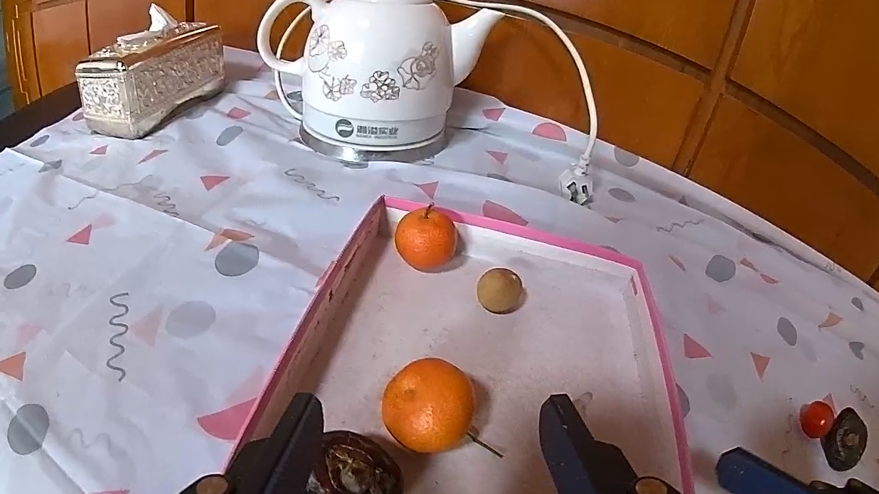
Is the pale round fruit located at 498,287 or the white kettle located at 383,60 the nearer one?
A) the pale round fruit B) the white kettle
A
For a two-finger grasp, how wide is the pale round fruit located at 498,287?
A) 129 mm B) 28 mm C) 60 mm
B
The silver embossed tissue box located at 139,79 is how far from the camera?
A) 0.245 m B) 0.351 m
B
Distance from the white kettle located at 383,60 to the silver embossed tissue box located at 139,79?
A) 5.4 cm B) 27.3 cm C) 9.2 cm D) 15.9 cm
B
